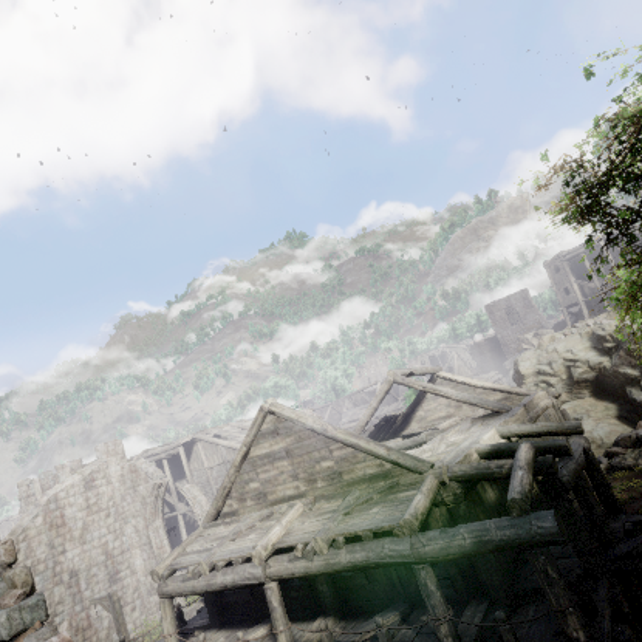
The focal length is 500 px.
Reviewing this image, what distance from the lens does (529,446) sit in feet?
37.6

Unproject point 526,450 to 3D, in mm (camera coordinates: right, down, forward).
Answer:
(4516, 2938, 11203)

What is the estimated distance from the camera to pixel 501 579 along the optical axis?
37.7 feet

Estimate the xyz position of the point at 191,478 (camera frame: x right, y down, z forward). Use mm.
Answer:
(-11031, 13468, 40498)

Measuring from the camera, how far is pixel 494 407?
20.6 meters

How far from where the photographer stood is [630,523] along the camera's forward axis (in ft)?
44.3

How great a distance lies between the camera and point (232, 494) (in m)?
16.2

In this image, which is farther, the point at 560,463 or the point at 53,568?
the point at 53,568

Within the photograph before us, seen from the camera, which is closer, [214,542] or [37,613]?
[37,613]

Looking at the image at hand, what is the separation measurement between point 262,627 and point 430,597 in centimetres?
637

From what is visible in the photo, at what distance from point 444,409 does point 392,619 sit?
1571cm

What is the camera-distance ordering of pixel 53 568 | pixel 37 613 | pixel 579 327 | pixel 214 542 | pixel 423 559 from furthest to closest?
pixel 579 327
pixel 53 568
pixel 214 542
pixel 423 559
pixel 37 613

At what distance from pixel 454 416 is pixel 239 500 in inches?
556

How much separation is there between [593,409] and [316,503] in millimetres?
23252

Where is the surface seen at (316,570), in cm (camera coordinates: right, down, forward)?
(-14, 595, 1150)

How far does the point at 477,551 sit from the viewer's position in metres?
9.58

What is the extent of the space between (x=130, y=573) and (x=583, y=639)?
28274 millimetres

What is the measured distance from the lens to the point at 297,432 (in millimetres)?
14655

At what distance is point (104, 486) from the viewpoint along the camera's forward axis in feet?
98.8

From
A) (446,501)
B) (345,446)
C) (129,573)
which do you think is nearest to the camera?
(446,501)

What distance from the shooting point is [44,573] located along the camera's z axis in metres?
25.3

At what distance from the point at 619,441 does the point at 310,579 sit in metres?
19.1

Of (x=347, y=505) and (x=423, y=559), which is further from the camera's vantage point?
(x=347, y=505)
